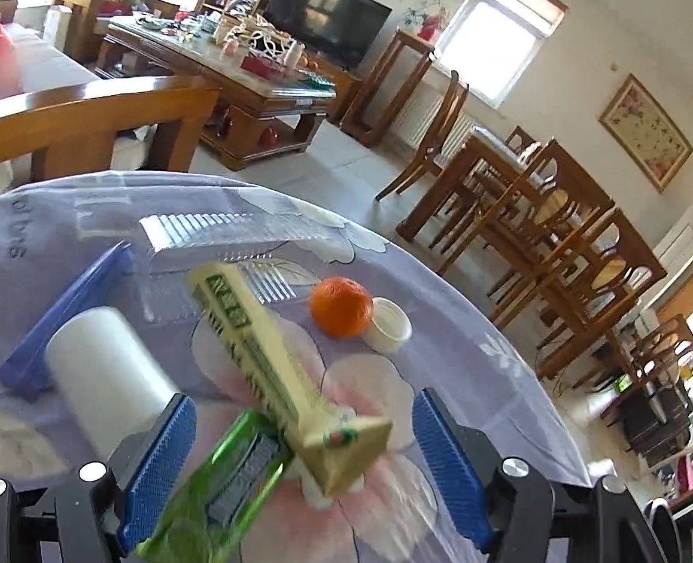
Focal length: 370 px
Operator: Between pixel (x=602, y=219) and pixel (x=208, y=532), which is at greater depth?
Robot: Pixel (x=602, y=219)
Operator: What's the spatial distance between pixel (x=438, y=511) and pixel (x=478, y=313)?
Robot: 209 mm
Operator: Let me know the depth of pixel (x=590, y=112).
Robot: 2666 mm
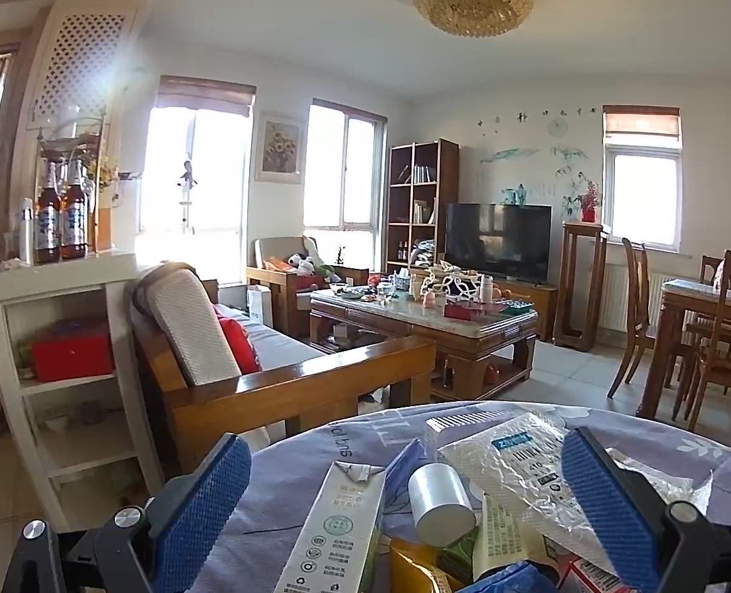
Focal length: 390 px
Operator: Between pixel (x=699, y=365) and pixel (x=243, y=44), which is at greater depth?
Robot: Pixel (x=243, y=44)
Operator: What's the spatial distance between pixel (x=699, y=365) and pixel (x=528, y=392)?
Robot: 1079 mm
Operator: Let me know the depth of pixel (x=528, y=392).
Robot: 2183 mm
